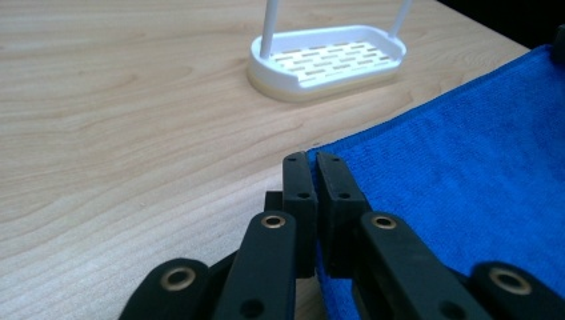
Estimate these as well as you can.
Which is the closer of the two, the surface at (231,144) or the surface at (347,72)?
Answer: The surface at (231,144)
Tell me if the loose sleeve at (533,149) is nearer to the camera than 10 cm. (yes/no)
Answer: Not in the image
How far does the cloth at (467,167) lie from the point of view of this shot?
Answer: 18.0 cm
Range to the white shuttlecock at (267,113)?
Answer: Not in frame
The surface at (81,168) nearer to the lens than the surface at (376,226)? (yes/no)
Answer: No
